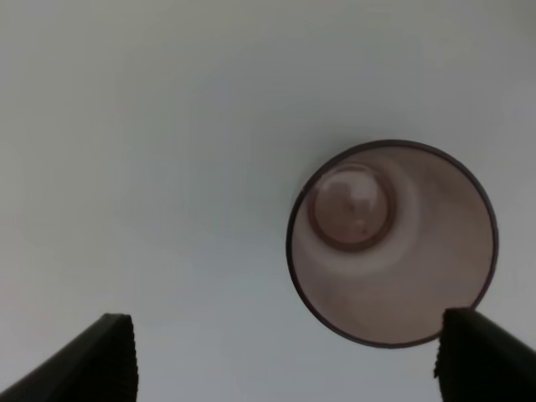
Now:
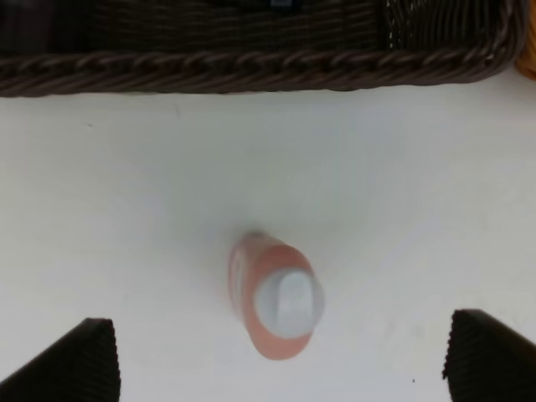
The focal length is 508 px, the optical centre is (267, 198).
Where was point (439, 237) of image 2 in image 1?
out of view
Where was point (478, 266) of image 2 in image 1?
out of view
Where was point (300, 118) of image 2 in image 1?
out of view
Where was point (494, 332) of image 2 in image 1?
on the gripper
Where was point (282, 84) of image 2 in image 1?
out of view
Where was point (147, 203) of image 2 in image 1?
out of view
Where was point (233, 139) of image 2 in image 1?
out of view
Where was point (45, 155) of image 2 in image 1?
out of view
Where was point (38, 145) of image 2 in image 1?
out of view
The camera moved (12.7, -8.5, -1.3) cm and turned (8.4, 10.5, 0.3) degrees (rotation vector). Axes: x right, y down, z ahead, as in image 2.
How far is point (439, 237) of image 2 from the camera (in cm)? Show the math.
Match in image 1: out of view, so can't triangulate
Depth by eye ≈ 32.5 cm
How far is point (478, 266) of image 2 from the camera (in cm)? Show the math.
Match in image 1: out of view, so can't triangulate
Depth by eye ≈ 32.9 cm
